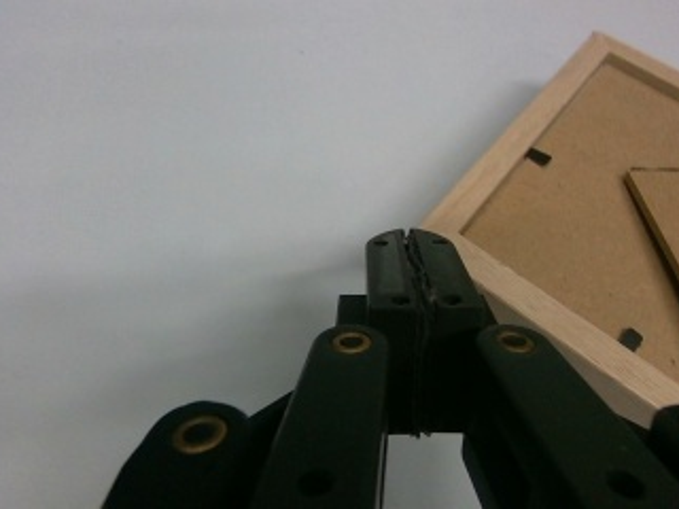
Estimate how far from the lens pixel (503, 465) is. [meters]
0.064
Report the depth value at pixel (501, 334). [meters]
0.071
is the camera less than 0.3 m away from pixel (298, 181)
Yes.
